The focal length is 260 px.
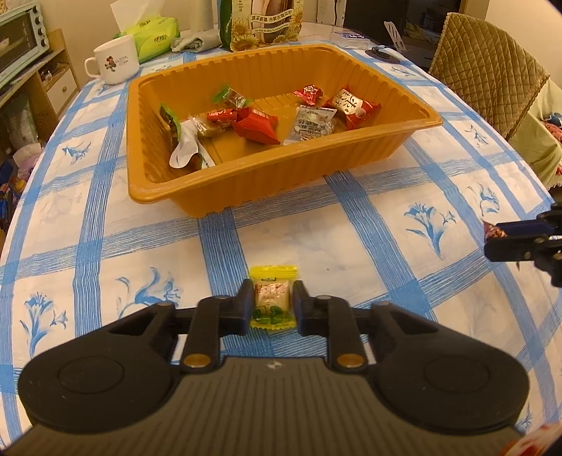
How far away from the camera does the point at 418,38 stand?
2.25 m

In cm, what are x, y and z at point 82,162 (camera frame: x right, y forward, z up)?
(-23.7, 25.4, 7.3)

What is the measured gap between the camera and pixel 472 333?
0.15m

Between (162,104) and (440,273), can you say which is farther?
(162,104)

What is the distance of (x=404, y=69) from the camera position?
1.488ft

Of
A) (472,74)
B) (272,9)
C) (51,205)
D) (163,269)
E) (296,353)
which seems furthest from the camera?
(472,74)

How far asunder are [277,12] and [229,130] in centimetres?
37.4

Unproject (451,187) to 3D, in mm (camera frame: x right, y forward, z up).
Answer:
(194, 239, 37)

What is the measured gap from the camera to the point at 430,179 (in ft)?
0.80

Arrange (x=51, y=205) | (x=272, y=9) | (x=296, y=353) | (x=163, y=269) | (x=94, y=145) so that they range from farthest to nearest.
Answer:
(x=272, y=9), (x=94, y=145), (x=51, y=205), (x=163, y=269), (x=296, y=353)

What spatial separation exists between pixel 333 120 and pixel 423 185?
124mm

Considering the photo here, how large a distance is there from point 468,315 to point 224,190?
0.22 meters

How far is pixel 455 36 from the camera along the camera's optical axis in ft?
1.92

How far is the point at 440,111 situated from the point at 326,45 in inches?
8.76

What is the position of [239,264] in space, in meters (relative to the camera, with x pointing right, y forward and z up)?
(-0.025, 0.185, -0.031)

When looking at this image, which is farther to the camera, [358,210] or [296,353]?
[358,210]

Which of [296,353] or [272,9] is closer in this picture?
[296,353]

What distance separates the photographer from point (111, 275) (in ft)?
0.57

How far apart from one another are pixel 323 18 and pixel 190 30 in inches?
27.09

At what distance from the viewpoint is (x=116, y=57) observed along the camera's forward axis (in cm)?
34.2

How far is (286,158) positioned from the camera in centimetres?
15.7

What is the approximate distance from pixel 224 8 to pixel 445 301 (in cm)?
55.8

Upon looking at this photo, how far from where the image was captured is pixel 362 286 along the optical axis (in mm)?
176
